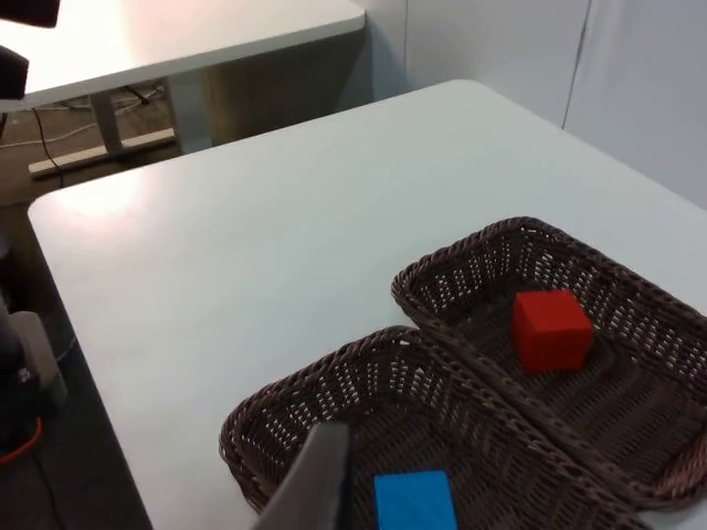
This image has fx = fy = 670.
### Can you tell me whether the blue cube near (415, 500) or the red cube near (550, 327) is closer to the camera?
The blue cube is nearer the lens.

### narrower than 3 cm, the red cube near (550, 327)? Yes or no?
No.

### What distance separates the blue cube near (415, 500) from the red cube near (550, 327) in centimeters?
It comes to 19.5 cm.

